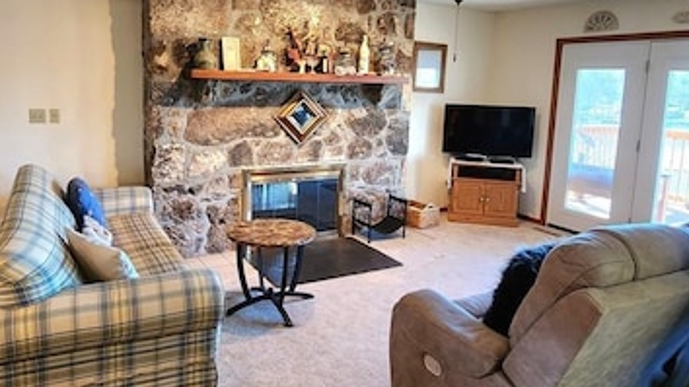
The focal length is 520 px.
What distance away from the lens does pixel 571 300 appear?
1.68 meters

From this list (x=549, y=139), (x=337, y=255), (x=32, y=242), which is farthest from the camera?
(x=549, y=139)

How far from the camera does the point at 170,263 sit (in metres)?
2.85

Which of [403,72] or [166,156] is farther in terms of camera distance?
[403,72]

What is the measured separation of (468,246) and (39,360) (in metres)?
3.70

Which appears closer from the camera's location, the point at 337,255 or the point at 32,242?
the point at 32,242

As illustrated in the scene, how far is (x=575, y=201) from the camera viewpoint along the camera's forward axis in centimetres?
543

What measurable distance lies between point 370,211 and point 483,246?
111cm

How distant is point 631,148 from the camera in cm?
485

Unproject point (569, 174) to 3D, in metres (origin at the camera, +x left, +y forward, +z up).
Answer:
(-2.28, 5.42, 0.22)

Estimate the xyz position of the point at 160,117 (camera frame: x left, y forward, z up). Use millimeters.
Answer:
(1437, 3975, 601)

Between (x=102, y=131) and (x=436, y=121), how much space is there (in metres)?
3.47

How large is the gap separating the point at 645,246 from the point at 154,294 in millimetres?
1840

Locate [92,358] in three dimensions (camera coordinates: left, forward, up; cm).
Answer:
(103, 215, -66)

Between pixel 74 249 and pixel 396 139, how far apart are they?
3432 mm

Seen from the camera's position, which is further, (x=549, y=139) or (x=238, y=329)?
(x=549, y=139)

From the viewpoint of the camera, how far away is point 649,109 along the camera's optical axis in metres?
4.66

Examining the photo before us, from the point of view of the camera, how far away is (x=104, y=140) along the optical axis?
13.2 feet

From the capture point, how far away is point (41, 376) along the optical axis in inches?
81.5

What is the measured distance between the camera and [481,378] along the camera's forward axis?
1968 mm

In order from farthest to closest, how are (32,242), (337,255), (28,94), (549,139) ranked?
(549,139) → (337,255) → (28,94) → (32,242)

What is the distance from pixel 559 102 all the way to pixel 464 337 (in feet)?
13.3

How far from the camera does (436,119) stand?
582cm
